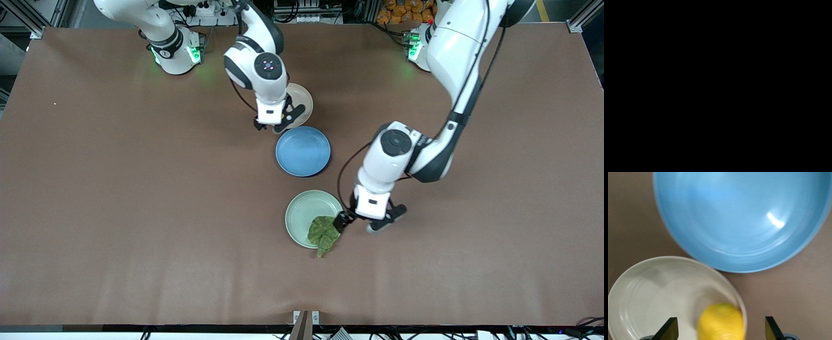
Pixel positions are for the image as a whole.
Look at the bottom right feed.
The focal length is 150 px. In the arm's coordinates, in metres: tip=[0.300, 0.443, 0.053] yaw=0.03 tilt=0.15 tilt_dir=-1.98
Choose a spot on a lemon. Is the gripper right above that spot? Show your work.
Lemon: pixel (721, 328)
Where the gripper would land: (723, 310)
Offset right in the image ≈ -0.001 m
Offset up in the image ≈ -0.015 m
Image right, in the arm's axes = (cos(yaw), sin(yaw)) = (cos(0.03), sin(0.03)) = (1.000, 0.030)
Image up, in the arm's axes = (-sin(yaw), cos(yaw)) = (-0.030, 1.000)
Move = offset right × image right + offset up × image up = -0.001 × (1.000, 0.030) + (-0.015) × (-0.030, 1.000) = (-0.001, -0.015) m
Target = tip + move = (0.300, 0.443) + (-0.001, -0.015) = (0.299, 0.428) m
Length of the move = √((-0.001)² + (-0.015)²) = 0.015 m
Lined up (within 0.02 m)? 0.015 < 0.02, so yes
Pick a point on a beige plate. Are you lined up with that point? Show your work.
Beige plate: pixel (642, 287)
Where the gripper would land: (723, 310)
Offset right in the image ≈ -0.121 m
Offset up in the image ≈ 0.016 m
Image right, in the arm's axes = (cos(yaw), sin(yaw)) = (cos(0.03), sin(0.03)) = (1.000, 0.030)
Image up, in the arm's axes = (-sin(yaw), cos(yaw)) = (-0.030, 1.000)
Move = offset right × image right + offset up × image up = -0.121 × (1.000, 0.030) + 0.016 × (-0.030, 1.000) = (-0.121, 0.012) m
Target = tip + move = (0.300, 0.443) + (-0.121, 0.012) = (0.179, 0.455) m
Length of the move = √((-0.121)² + 0.012²) = 0.122 m
Lined up (within 0.02 m)? 0.122 ≥ 0.02, so no
